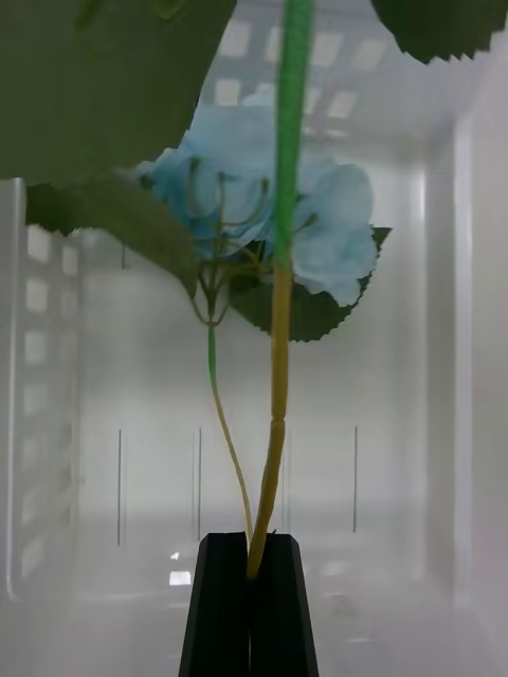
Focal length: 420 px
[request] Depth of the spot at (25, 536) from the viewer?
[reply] About 20.2 centimetres from the camera.
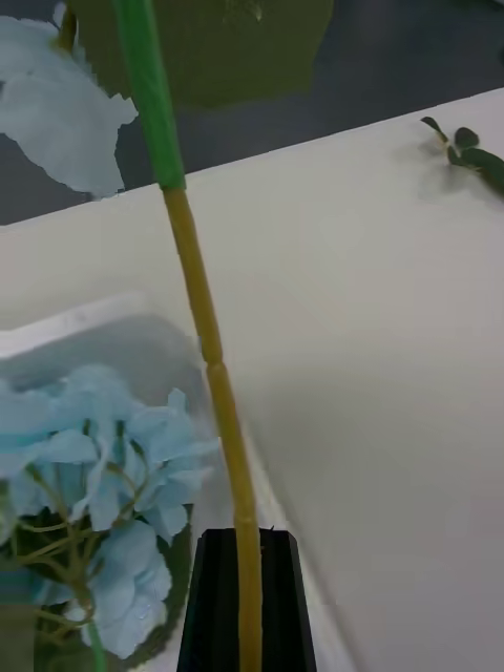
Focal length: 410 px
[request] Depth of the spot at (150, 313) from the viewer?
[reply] About 34.3 centimetres from the camera.
